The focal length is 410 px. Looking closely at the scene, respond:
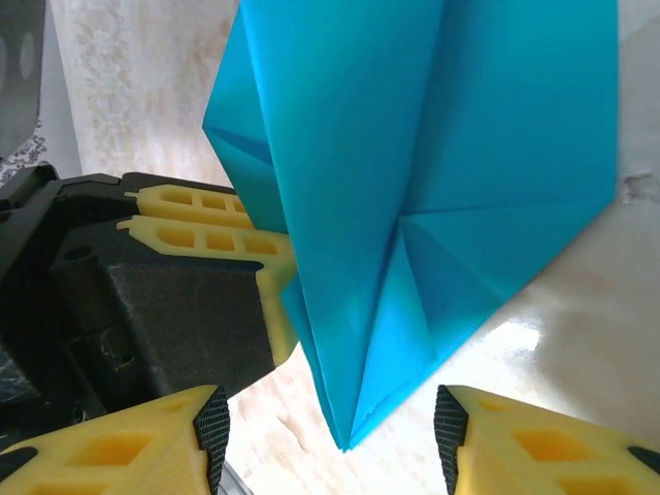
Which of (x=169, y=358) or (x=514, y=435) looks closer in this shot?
(x=514, y=435)

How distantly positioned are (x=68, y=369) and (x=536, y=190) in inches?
4.80

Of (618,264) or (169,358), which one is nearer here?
(618,264)

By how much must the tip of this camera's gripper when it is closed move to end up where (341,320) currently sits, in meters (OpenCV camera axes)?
(0.003, -0.016, 0.019)

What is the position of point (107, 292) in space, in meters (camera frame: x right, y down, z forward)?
(-0.054, 0.010, 0.097)

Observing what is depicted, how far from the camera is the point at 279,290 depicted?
108mm

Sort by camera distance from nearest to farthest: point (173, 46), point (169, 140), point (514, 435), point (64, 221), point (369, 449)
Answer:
point (514, 435) → point (64, 221) → point (369, 449) → point (173, 46) → point (169, 140)

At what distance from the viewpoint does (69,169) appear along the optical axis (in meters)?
0.603

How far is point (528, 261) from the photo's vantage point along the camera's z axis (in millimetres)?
94

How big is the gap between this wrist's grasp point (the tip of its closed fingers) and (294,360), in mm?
103

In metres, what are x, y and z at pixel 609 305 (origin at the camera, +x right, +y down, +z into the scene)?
(0.058, 0.011, 0.084)

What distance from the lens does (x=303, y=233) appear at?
92 mm

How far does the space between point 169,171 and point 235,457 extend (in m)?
0.208

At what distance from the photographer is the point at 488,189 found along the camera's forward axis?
0.098m

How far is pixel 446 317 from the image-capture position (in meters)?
0.114

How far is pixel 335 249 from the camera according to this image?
0.101 metres

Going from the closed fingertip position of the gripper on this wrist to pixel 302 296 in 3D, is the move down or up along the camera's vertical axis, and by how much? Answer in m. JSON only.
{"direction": "up", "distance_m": 0.023}

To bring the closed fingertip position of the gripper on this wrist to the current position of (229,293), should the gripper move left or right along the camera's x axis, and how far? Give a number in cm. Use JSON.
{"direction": "left", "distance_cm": 2.6}

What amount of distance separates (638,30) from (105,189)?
13.6cm

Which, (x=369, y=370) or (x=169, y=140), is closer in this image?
(x=369, y=370)

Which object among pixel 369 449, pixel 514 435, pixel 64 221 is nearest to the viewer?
pixel 514 435

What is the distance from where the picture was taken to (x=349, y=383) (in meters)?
0.126

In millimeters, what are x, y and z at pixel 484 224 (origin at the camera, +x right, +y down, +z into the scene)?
(38, -7, 100)

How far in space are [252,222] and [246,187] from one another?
0.012m

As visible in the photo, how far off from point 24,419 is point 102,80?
0.397 meters

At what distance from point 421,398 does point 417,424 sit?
11 millimetres

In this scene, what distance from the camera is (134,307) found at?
0.096m
